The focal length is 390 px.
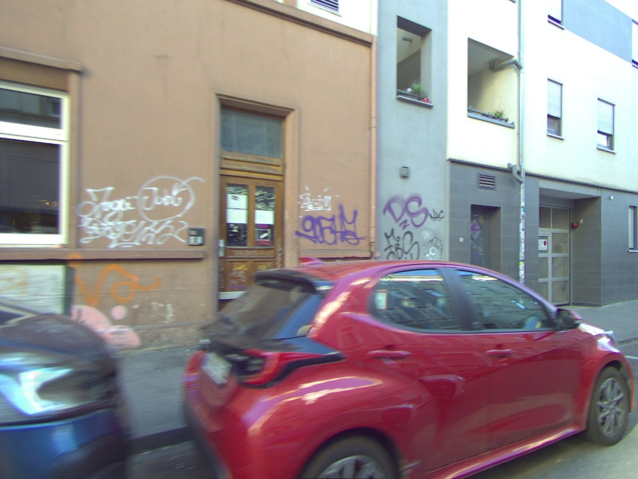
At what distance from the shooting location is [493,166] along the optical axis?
8771 millimetres

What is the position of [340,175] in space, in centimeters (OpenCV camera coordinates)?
(38, -108, 686)

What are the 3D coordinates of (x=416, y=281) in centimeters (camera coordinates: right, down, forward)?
(68, 28, 271)

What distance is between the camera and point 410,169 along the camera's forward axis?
7.76 meters

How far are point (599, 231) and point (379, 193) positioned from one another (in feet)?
26.5

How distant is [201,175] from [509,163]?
22.9 feet

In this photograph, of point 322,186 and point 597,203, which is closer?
point 322,186

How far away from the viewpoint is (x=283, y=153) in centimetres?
647

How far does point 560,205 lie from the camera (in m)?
11.7

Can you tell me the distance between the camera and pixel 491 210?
29.8 feet

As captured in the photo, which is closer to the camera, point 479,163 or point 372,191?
point 372,191

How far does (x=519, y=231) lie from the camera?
29.6 feet

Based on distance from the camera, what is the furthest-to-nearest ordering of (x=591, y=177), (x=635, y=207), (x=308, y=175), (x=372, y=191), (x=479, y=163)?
(x=635, y=207)
(x=591, y=177)
(x=479, y=163)
(x=372, y=191)
(x=308, y=175)

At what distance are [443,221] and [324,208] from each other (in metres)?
2.90

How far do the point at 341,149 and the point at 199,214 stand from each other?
2662 millimetres

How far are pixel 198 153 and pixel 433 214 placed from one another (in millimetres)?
4728

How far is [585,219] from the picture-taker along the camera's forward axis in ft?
37.2

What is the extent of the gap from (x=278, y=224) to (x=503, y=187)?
5672 mm

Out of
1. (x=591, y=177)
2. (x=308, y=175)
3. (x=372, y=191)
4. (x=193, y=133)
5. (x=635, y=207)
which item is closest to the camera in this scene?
(x=193, y=133)

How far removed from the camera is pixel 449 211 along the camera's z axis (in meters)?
8.17

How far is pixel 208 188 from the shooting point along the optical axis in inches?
230

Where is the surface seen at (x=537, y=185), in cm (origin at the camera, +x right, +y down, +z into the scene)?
(565, -134, 988)

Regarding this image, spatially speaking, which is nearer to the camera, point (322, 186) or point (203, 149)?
point (203, 149)
